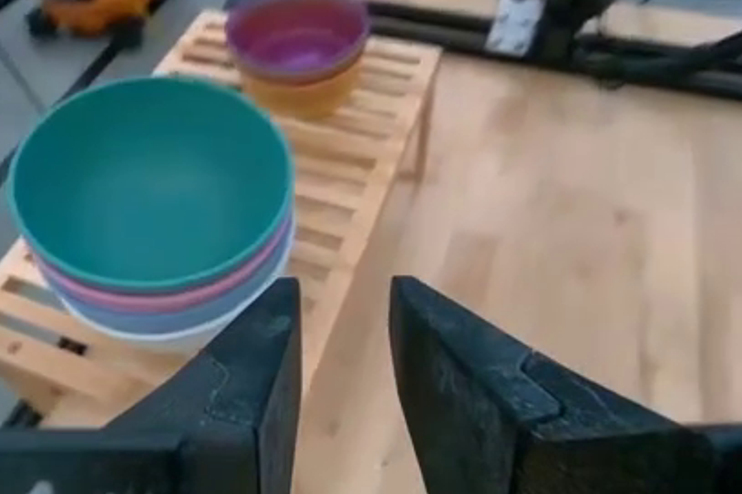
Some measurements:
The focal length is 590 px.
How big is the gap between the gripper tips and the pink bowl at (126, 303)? About 0.200 m.
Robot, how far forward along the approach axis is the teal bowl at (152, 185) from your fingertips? About 0.247 m.
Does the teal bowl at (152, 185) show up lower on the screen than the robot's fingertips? No.
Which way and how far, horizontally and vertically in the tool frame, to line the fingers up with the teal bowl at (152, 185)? It's 0.102 m to the left and 0.059 m down in the gripper's frame.
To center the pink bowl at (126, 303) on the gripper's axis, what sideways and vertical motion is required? Aligning the claw with the pink bowl at (126, 303) in the tool frame takes 0.094 m to the left and 0.088 m down.
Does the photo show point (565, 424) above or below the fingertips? In the photo, point (565, 424) is below the fingertips.
